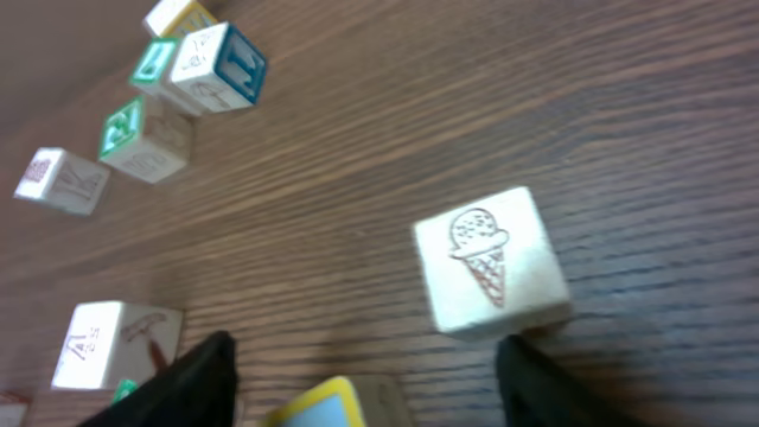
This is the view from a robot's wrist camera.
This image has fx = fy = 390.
The in-plane displacement between the gripper axis and the cream cube at (496, 285) amounts to 3 cm right and 2 cm up.
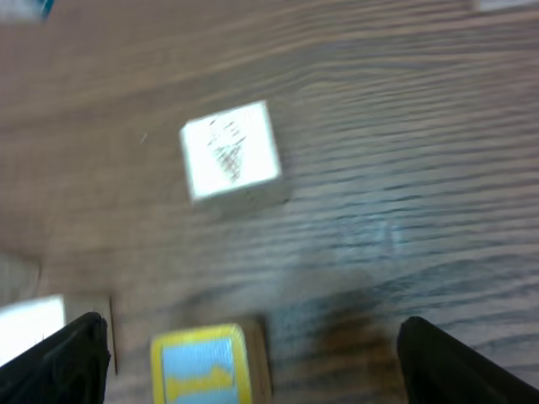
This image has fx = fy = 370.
The in-plane displacement between the gripper axis and the cream cube at (234, 172) amounts to 1 cm left and 3 cm up.
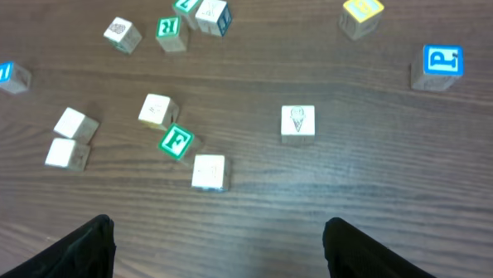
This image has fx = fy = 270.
The in-plane displacement between the gripper axis and the yellowish cube at (361, 16) amounts to 14 cm right and 7 cm up.
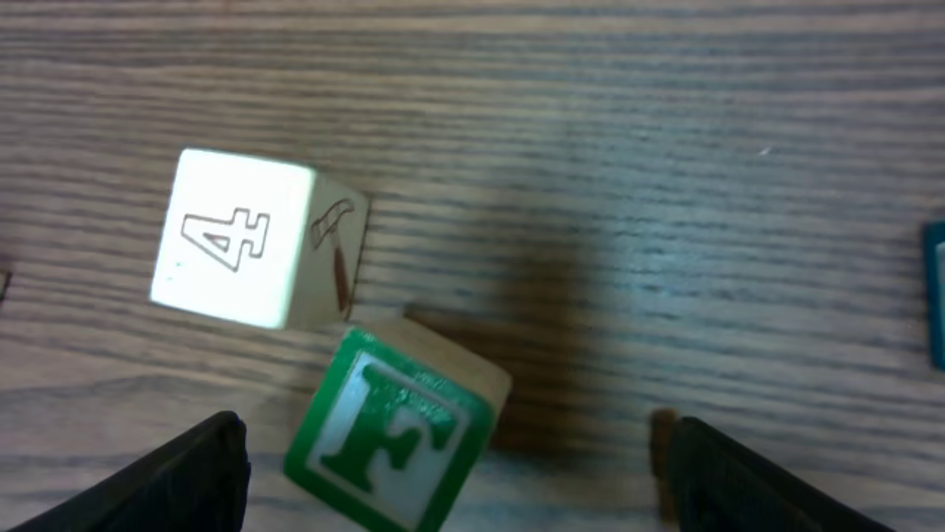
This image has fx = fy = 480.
The in-plane displacement between the gripper axis and the cream cube at (263, 223) amounts to 4 cm left and 4 cm up.
